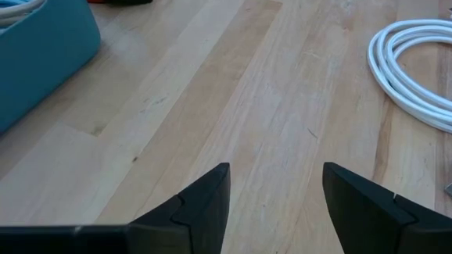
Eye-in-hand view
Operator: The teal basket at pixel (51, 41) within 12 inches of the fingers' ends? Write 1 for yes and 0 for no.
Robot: 1
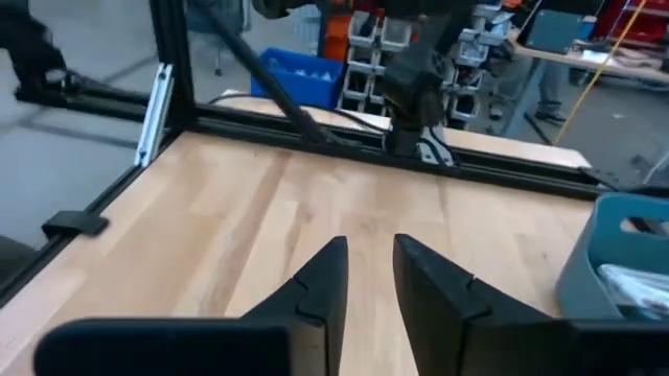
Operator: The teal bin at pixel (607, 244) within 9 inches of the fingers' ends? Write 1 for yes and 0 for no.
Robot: 0
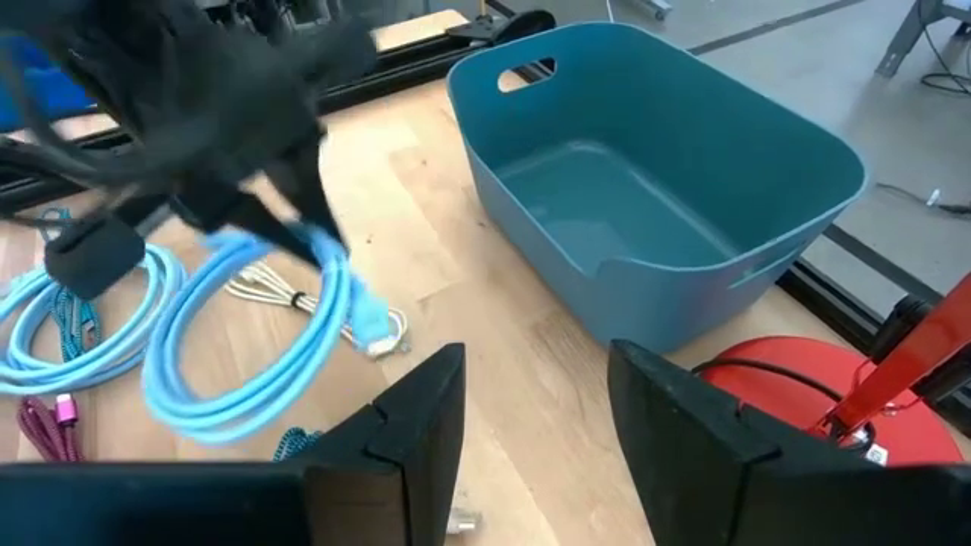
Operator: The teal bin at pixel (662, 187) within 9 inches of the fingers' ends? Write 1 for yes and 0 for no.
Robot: 0
